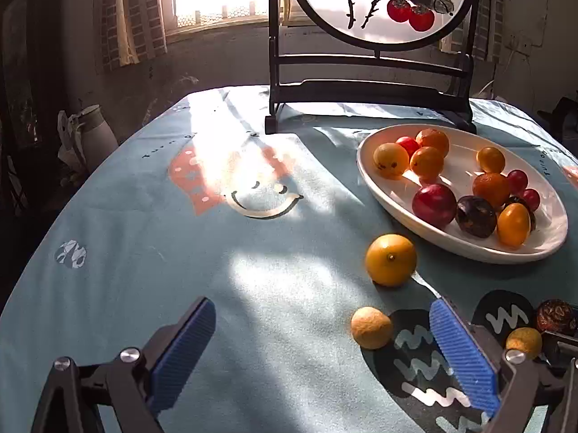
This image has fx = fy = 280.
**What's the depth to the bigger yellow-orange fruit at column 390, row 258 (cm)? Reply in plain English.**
The camera sees the bigger yellow-orange fruit at column 390, row 258 at a depth of 17.9 cm.

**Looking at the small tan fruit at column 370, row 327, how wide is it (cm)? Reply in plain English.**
The real width of the small tan fruit at column 370, row 327 is roughly 2.5 cm.

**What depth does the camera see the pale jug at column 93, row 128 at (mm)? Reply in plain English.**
The z-distance from the camera to the pale jug at column 93, row 128 is 615 mm.

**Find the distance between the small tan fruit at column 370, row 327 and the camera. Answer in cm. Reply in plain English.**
Seen from the camera, the small tan fruit at column 370, row 327 lies at a depth of 15.5 cm.

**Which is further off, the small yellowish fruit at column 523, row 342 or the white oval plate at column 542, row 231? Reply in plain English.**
Of the small yellowish fruit at column 523, row 342 and the white oval plate at column 542, row 231, the more distant from the viewpoint is the white oval plate.

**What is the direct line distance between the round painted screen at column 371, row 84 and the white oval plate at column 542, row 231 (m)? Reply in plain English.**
distance from the round painted screen at column 371, row 84 to the white oval plate at column 542, row 231 is roughly 0.355 m

